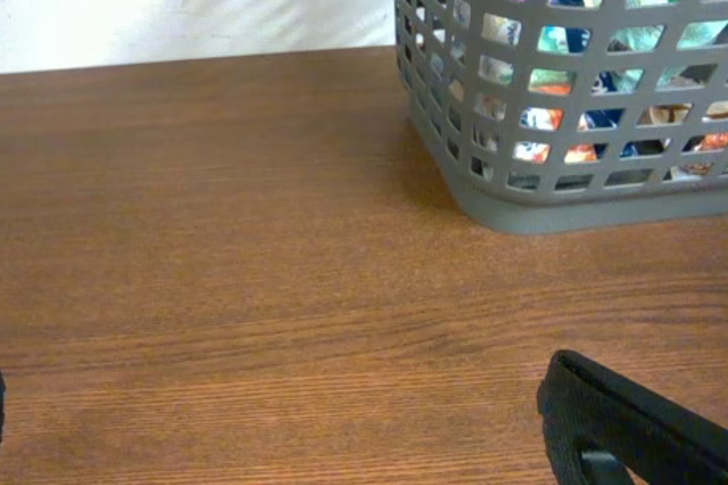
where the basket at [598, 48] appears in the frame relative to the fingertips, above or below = above
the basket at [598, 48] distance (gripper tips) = 9.3 in
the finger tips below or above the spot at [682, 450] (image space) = above
